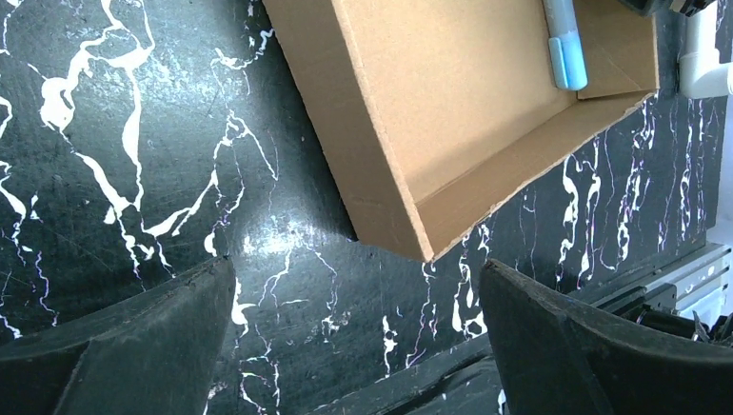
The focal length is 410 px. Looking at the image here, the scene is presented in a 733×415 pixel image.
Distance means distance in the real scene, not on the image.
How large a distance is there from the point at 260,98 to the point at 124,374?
159mm

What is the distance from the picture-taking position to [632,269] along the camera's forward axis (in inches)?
18.47

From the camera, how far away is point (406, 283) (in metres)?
0.279

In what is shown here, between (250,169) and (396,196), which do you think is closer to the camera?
(396,196)

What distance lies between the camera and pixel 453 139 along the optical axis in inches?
11.23

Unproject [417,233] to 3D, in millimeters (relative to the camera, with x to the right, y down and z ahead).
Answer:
(24, 12, 195)

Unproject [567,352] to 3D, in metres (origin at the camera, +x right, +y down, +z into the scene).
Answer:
(0.043, 0.031, 0.087)

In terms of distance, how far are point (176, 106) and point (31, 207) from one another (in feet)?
0.236

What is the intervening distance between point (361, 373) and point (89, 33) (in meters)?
0.233

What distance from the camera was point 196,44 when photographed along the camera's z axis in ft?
0.630

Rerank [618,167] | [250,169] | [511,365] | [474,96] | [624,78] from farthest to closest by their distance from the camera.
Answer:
[618,167], [624,78], [474,96], [250,169], [511,365]

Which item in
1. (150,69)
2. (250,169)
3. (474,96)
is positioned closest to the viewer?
(150,69)

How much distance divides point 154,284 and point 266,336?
6.6cm

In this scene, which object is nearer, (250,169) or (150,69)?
(150,69)

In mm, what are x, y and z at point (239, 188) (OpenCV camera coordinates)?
(-65, -9, 210)

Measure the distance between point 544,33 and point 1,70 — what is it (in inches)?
13.40

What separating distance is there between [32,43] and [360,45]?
15.2 cm

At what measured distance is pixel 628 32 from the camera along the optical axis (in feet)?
1.041

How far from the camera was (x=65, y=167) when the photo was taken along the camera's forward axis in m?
0.168

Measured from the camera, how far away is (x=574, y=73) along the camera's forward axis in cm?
33.0

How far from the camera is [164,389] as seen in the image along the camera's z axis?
0.314ft

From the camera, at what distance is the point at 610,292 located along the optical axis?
17.55 inches

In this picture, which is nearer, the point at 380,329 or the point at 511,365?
the point at 511,365
